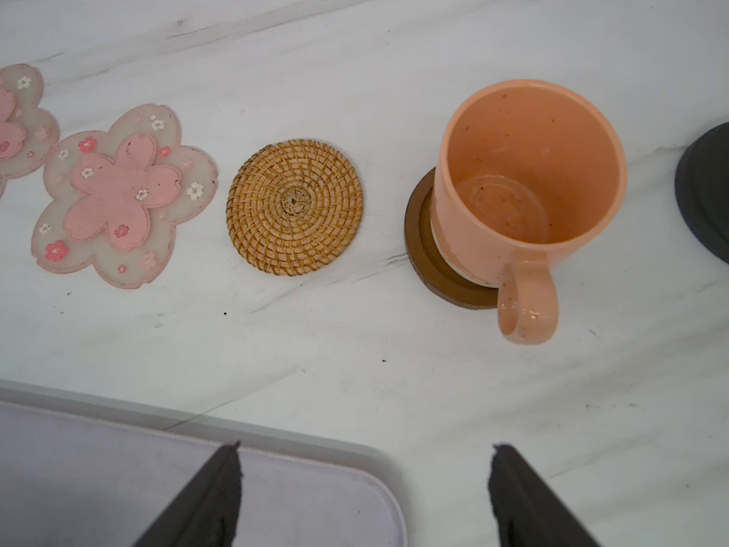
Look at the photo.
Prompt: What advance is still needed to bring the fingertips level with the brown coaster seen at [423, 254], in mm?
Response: Estimated 187 millimeters.

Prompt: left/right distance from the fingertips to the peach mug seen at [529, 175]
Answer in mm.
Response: Maybe 109 millimeters right.

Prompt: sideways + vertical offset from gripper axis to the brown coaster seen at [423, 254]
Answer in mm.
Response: Move the gripper 40 millimeters right and 40 millimeters down.

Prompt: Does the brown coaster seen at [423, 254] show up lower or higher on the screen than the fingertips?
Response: In the image, the brown coaster seen at [423, 254] appears higher than the fingertips.

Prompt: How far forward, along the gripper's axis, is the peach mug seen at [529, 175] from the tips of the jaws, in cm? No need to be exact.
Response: The peach mug seen at [529, 175]: 20 centimeters.

